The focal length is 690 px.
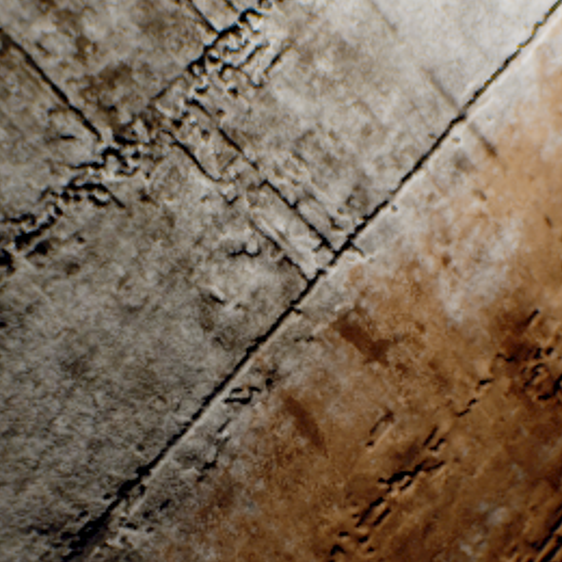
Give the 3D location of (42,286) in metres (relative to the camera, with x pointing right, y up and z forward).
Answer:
(-0.33, -0.01, 0.95)

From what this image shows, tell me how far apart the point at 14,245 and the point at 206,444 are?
1.27 ft

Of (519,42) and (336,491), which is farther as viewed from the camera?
(519,42)

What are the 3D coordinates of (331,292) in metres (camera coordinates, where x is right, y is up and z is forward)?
(0.08, -0.03, 1.11)

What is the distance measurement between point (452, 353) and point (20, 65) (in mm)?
782

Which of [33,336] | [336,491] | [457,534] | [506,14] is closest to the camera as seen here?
[33,336]

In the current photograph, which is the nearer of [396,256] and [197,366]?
[197,366]

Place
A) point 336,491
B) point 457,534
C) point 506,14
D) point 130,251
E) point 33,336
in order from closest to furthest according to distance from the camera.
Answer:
1. point 33,336
2. point 130,251
3. point 336,491
4. point 457,534
5. point 506,14

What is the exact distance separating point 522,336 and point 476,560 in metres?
0.40

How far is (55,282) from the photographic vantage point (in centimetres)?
96

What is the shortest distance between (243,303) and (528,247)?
538mm

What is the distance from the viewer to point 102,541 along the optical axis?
3.03 ft

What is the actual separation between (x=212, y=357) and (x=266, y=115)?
37 cm

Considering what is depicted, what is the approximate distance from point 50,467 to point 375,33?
84cm

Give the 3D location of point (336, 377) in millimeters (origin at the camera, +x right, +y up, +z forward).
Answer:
(86, -159, 1094)

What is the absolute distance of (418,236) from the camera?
1.18 meters

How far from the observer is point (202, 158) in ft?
3.48

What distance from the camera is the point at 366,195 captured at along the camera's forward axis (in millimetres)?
1156

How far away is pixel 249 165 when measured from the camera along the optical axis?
1087 mm

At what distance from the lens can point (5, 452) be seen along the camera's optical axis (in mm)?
897

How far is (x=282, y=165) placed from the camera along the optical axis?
1.11 m

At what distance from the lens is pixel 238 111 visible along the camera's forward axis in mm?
1093

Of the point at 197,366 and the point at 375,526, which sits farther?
the point at 375,526
